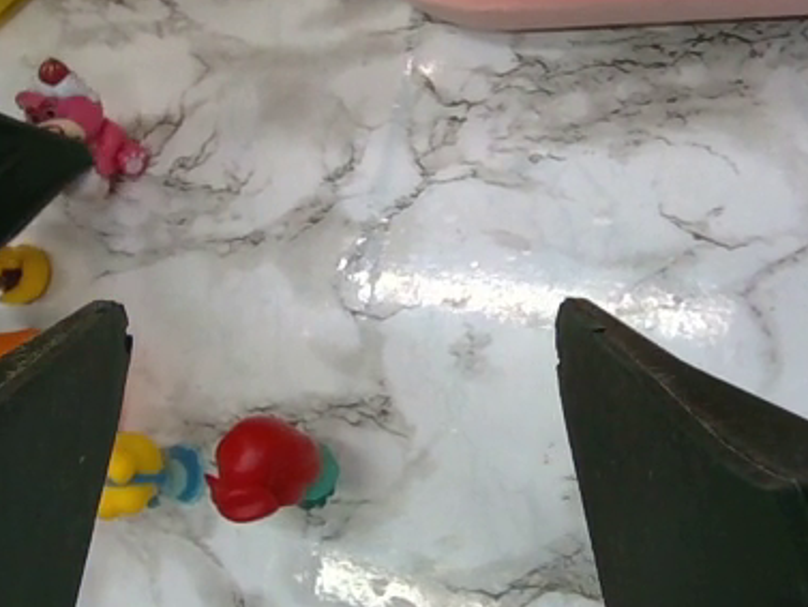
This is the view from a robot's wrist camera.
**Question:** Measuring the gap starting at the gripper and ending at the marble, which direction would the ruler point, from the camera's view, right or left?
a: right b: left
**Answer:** a

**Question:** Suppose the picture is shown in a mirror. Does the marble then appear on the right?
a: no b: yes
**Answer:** a

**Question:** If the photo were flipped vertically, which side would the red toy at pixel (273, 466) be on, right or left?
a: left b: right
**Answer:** a

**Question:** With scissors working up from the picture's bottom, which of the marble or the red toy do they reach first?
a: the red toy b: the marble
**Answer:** a

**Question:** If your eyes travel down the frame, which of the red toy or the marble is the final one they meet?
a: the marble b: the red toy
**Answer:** b

